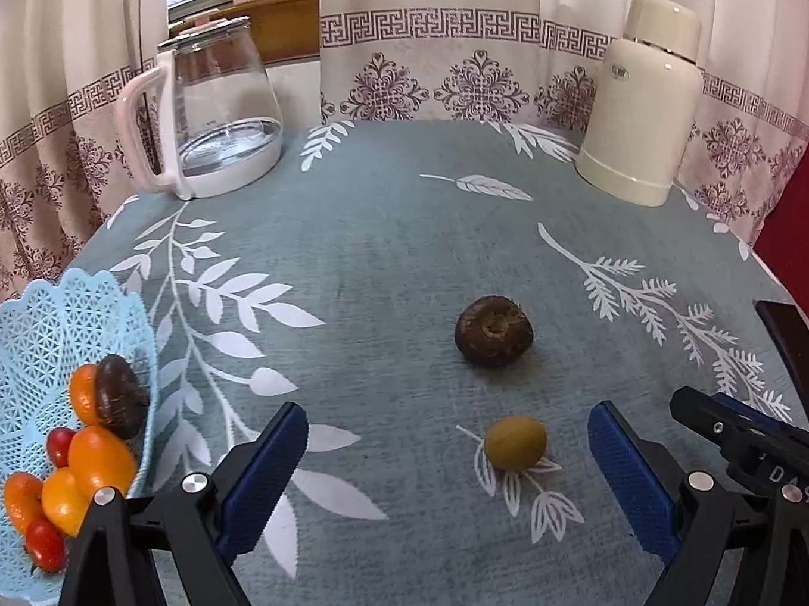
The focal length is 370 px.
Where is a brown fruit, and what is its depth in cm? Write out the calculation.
Position in the image: (493, 330)
Edge pixels: (466, 358), (518, 306)
Span in the image = sqrt((518 - 466)**2 + (358 - 306)**2) = 74 px
Real span ~ 4.2 cm
Distance from the camera = focal length * real span / span in the image = 370 * 4.2 / 74 = 21.0 cm
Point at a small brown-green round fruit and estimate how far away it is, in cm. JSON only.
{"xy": [516, 443], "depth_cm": 15.3}
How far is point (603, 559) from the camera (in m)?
0.129
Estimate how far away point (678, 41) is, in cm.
24.9
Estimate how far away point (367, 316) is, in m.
0.226
